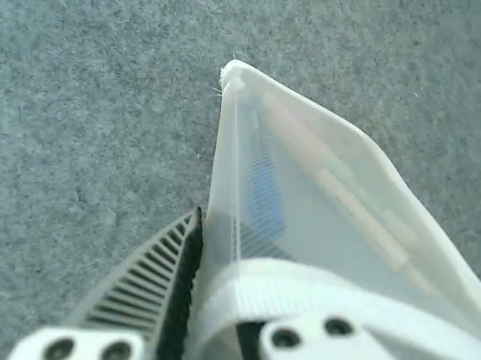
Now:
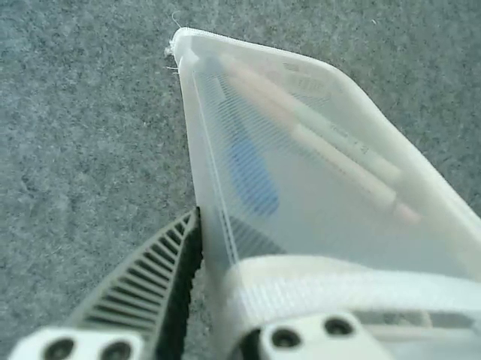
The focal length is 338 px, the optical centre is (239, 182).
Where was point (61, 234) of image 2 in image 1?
[100, 247]
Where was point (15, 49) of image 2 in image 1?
[93, 69]
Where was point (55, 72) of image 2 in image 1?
[126, 95]
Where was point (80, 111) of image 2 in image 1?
[141, 134]
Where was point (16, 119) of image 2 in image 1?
[81, 132]
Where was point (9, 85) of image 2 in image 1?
[81, 100]
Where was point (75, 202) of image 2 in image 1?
[120, 219]
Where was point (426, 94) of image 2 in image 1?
[453, 167]
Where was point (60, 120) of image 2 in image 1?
[121, 139]
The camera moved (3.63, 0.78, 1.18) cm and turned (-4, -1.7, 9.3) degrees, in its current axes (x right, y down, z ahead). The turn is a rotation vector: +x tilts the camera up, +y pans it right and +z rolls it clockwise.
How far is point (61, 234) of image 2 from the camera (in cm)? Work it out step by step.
Same point in image 1: (100, 247)
Lens distortion: small
Without the rotation = (100, 247) rotated by (4, 1.7, -9.3) degrees = (123, 243)
Disparity in x = 123 − 61 = 62 px
Pixels from centre = 123 − 239 = -116 px
Depth = (focal length × move right − pixels from centre × move ahead) / disparity = (338 × 3.63 − (-116) × 1.18) / 62 = (1226.94 − (-136.88)) / 62 = 1363.82 / 62 = 22.0 cm
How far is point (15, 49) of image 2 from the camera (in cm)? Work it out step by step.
Same point in image 1: (93, 69)
Lens distortion: small
Without the rotation = (93, 69) rotated by (4, 1.7, -9.3) degrees = (83, 69)
Disparity in x = 83 − 15 = 68 px
Pixels from centre = 83 − 239 = -156 px
Depth = (focal length × move right − pixels from centre × move ahead) / disparity = (338 × 3.63 − (-156) × 1.18) / 68 = (1226.94 − (-184.08)) / 68 = 1411.02 / 68 = 20.8 cm
